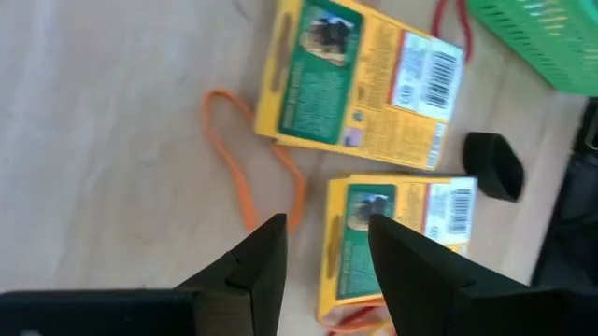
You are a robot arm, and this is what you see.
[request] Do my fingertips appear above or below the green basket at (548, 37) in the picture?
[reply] The fingertips appear below the green basket at (548, 37) in the picture.
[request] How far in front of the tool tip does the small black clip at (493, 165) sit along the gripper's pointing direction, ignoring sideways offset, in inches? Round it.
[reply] 3 in.
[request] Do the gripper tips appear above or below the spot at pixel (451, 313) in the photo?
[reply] In the photo, the gripper tips are above the spot at pixel (451, 313).
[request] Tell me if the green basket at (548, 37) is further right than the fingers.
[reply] Yes.
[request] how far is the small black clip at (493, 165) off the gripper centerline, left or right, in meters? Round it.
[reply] 0.11 m to the right or so.
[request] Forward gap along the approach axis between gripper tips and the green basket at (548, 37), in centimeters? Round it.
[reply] Estimated 9 cm.
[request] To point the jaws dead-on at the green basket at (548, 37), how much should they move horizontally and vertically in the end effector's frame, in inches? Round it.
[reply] Go 5 in to the right and 3 in up.
